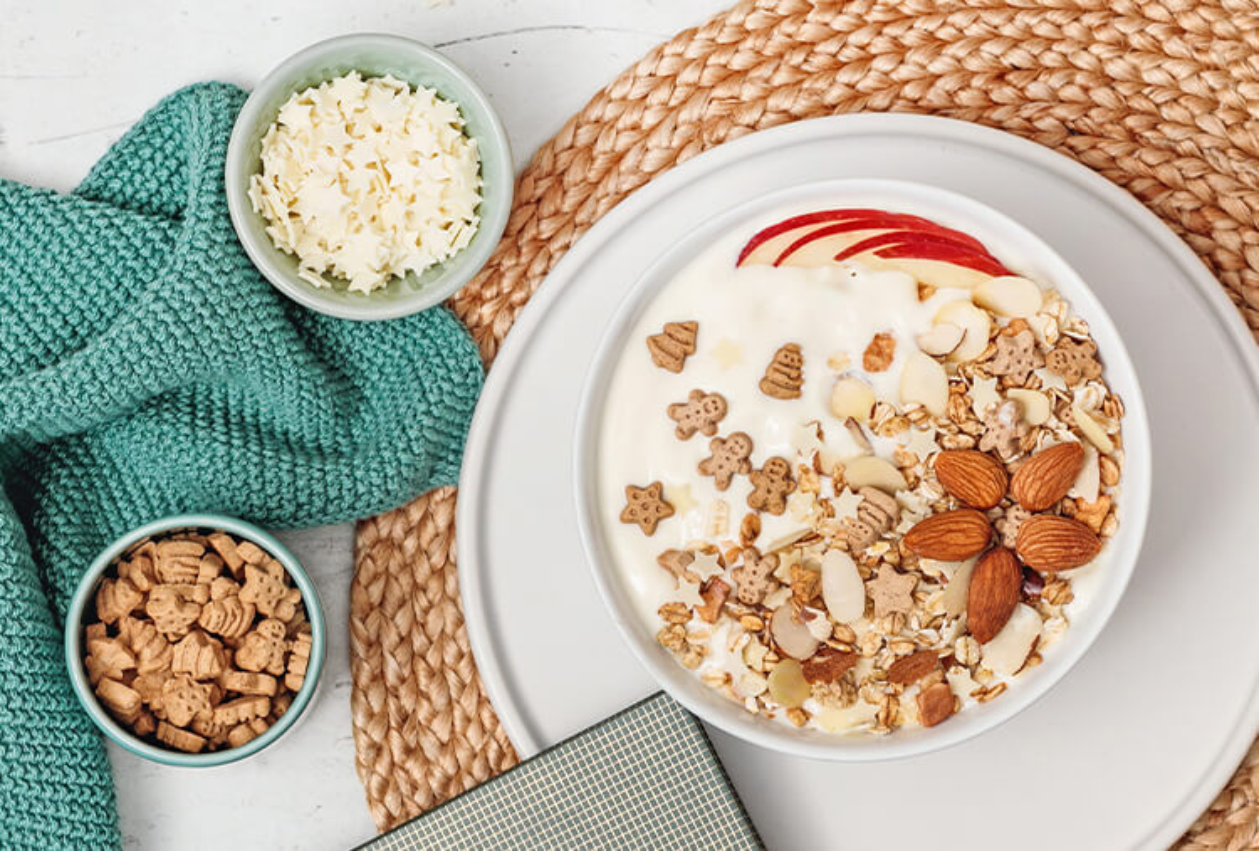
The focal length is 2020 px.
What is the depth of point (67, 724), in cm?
55.4
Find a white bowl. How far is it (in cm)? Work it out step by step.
Pixel: (1018, 261)
Endpoints: (766, 744), (972, 200)
Span in the image = sqrt((972 - 766)**2 + (744 - 200)**2) = 582 px
True span ~ 14.3 cm
Depth = focal length * true span / span in the image = 2020 * 14.3 / 582 = 49.6 cm
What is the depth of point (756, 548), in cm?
50.5
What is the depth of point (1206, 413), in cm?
52.5
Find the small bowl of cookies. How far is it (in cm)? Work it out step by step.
Pixel: (193, 642)
Endpoints: (69, 665), (321, 615)
Span in the image = sqrt((321 - 69)**2 + (665 - 615)**2) = 257 px
True span ~ 7.0 cm
Depth = focal length * true span / span in the image = 2020 * 7.0 / 257 = 55.0 cm
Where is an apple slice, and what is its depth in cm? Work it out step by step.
Pixel: (853, 222)
Endpoints: (739, 252), (981, 242)
Span in the image = sqrt((981 - 739)**2 + (252 - 242)**2) = 242 px
True span ~ 6.0 cm
Depth = focal length * true span / span in the image = 2020 * 6.0 / 242 = 50.1 cm
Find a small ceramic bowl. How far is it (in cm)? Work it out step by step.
Pixel: (370, 64)
Endpoints: (323, 44), (420, 309)
Span in the image = sqrt((420 - 323)**2 + (309 - 44)**2) = 282 px
True span ~ 7.7 cm
Depth = focal length * true span / span in the image = 2020 * 7.7 / 282 = 55.2 cm
